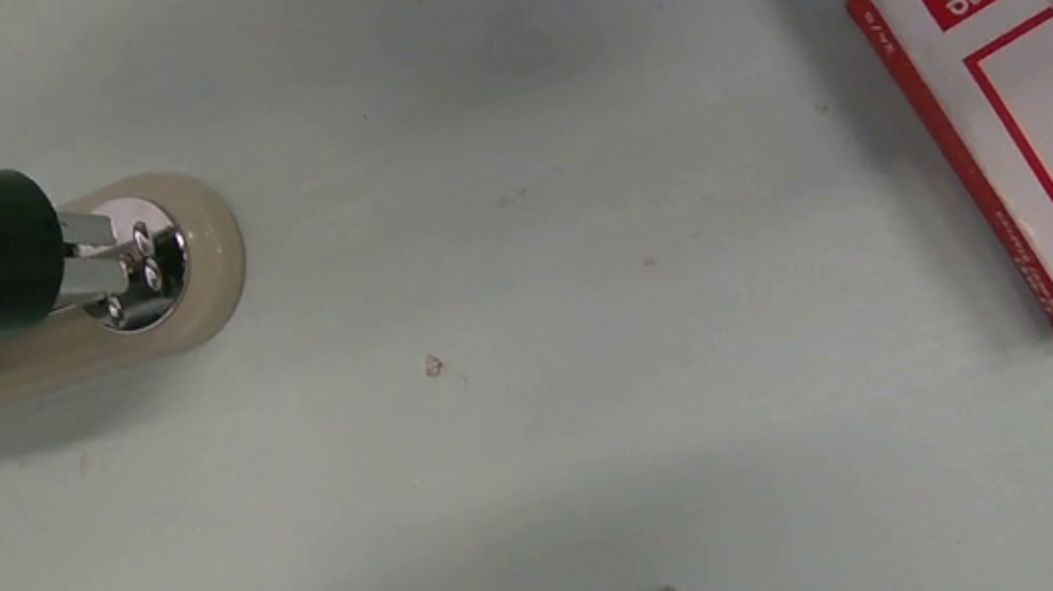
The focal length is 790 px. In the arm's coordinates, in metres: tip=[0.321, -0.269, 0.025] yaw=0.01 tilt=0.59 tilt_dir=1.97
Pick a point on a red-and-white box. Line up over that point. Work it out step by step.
Red-and-white box: at (1043, 126)
Going straight down, the gripper lands at: (527, 377)
Error right in the image ≈ 0.086 m
Error up in the image ≈ 0.053 m
Image right, in the arm's axes = (cos(yaw), sin(yaw)) = (cos(0.01), sin(0.01)) = (1.000, 0.010)
Image up, in the arm's axes = (-sin(yaw), cos(yaw)) = (-0.010, 1.000)
Move = error right × image right + error up × image up = 0.086 × (1.000, 0.010) + 0.053 × (-0.010, 1.000) = (0.085, 0.054) m
New position = tip + move = (0.321, -0.269) + (0.085, 0.054) = (0.406, -0.215) m
Length of the move = √(0.085² + 0.054²) = 0.101 m
Lined up before the move (within 0.02 m)? 0.101 ≥ 0.02, so no
